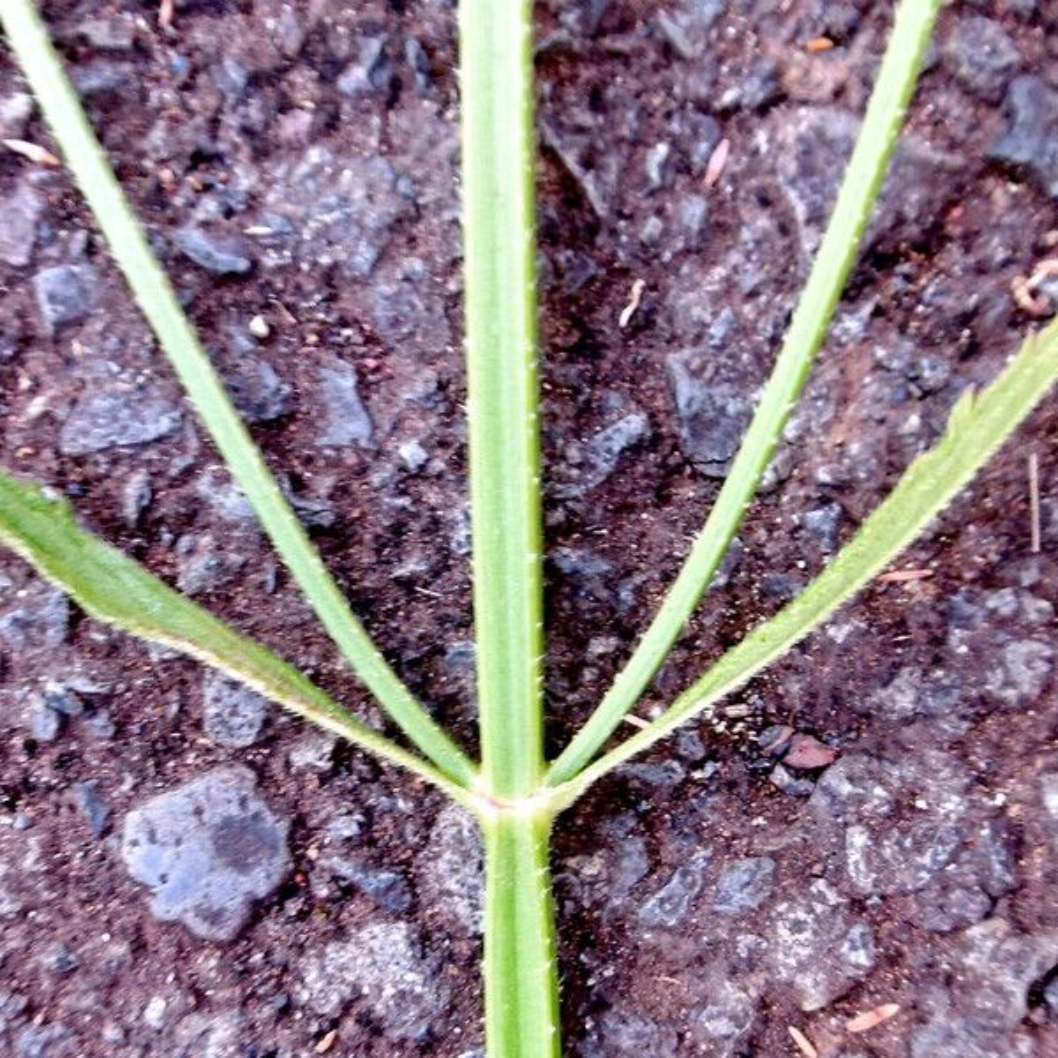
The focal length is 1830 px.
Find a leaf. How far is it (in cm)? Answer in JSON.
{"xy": [870, 538], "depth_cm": 10.2}
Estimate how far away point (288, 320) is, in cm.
11.6
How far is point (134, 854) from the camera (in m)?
0.113
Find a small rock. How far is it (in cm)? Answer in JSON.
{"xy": [207, 852], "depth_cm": 11.3}
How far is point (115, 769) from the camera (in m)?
0.114
